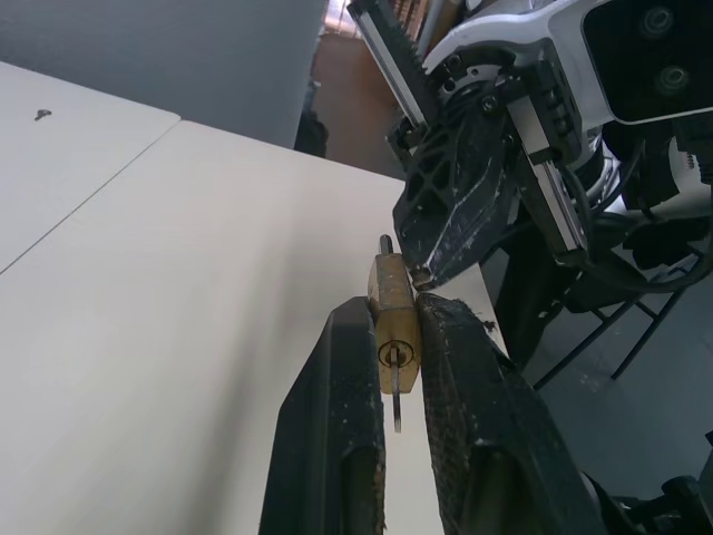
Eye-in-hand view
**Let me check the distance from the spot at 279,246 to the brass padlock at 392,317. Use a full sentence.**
The estimated distance from the brass padlock at 392,317 to the spot at 279,246 is 300 mm.

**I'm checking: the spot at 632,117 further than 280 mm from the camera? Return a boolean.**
false

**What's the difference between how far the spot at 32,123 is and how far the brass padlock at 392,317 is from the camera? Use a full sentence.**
Relative to the brass padlock at 392,317, the spot at 32,123 is further back by 344 mm.

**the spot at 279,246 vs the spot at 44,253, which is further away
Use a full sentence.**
Seen from the camera, of the spot at 279,246 and the spot at 44,253 the further one is the spot at 279,246.

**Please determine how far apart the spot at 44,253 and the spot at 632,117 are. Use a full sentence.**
The distance from the spot at 44,253 to the spot at 632,117 is 348 mm.

